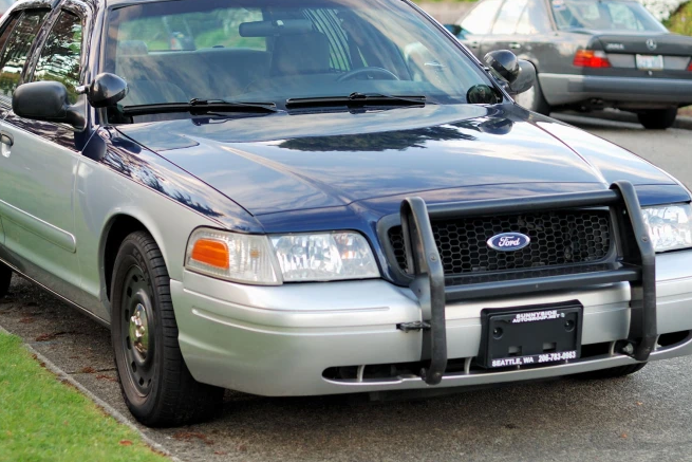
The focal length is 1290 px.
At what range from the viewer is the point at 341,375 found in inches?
157

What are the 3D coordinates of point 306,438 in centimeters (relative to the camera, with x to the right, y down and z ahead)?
(-13, 70, 438)

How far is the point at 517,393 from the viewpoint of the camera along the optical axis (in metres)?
4.90

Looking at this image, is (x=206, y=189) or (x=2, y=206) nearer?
(x=206, y=189)

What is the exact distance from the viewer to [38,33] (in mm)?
5965

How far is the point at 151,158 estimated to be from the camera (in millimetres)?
4467

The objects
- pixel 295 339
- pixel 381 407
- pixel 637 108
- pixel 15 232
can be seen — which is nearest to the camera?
pixel 295 339

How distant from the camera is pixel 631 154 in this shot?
15.7 feet

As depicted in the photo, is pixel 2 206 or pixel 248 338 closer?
pixel 248 338

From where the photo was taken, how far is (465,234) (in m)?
4.07

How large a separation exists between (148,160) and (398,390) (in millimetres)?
1200

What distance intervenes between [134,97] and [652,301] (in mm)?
2148

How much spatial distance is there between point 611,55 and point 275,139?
34.3 ft

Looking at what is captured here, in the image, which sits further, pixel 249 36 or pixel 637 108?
pixel 637 108

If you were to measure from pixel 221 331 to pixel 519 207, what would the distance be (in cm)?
100

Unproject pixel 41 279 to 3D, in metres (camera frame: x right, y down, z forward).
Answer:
(-1.30, 0.21, 5.51)

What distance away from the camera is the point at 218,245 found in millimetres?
3998

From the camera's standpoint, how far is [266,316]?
3856 mm

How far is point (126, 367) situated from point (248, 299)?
91 cm

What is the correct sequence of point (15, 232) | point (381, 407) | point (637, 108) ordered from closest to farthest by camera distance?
point (381, 407) → point (15, 232) → point (637, 108)

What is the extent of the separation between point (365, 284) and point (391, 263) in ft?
0.36

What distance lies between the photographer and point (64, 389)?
14.8 ft

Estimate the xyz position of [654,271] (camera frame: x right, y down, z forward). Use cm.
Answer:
(98, 13, 411)
